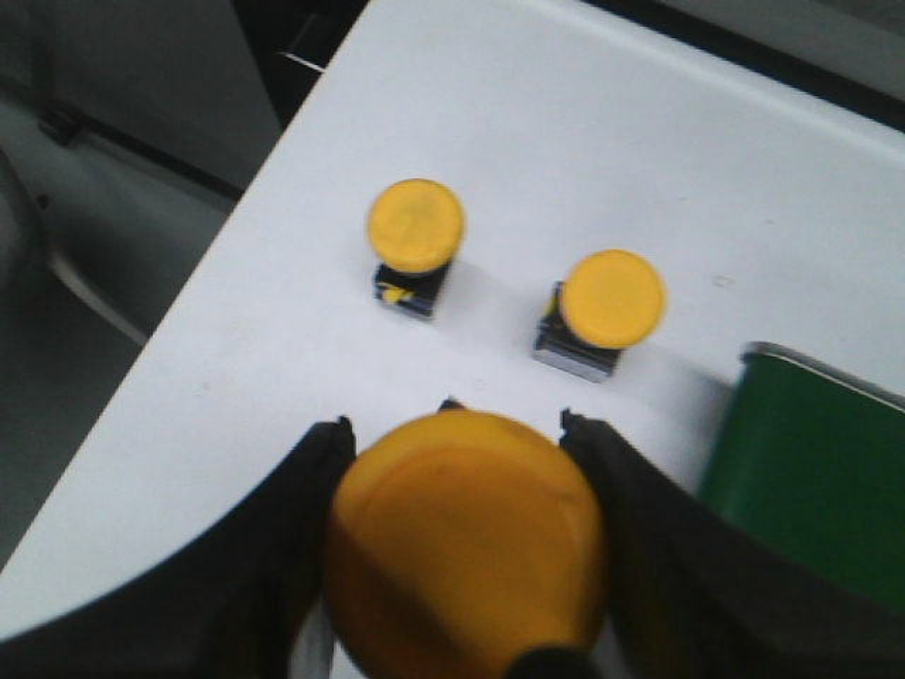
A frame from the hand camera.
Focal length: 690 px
How much jaw opening does the yellow button at (416, 219) require?
I'd say 1.4 inches.
